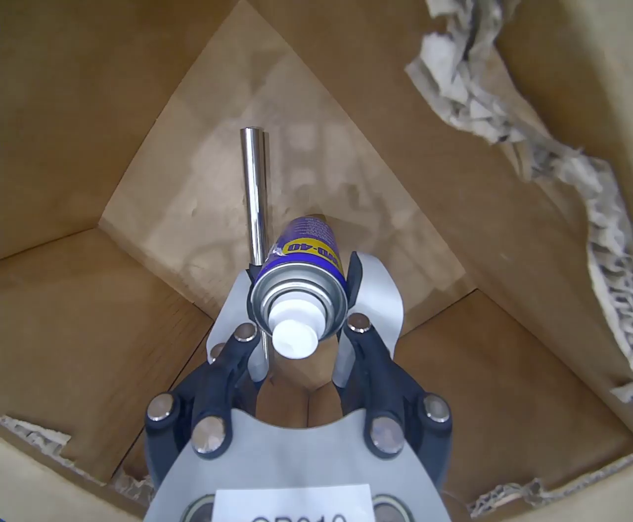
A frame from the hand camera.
Is the distance from the camera to pixel (248,370) smaller than the distance from the camera to the box floor @ (163,233)? Write 1 for yes and 0 for no. 1
Between pixel (245,381) and pixel (243,260), how far is it? Roughly is fine. Write numbers in words. One hundred fifty-two millimetres
At what distance from the camera does pixel (245,381) appear? Roughly is fine. Write numbers in words. Seventy-nine millimetres
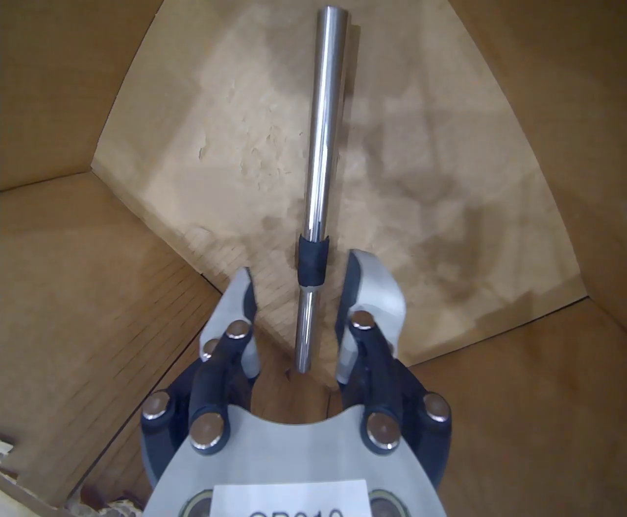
Is the distance from the camera to pixel (238,349) smaller than the distance from the camera to the metal rod @ (323,146)? Write 1 for yes and 0 for no. 1
Between pixel (298,399) and the metal rod @ (323,146), how far is it? Roughly is fine. Write numbers in words. One hundred ninety-seven millimetres
At what distance from the camera does pixel (221,220) appear? Roughly is fine. Write numbers in words. One hundred sixty-eight millimetres
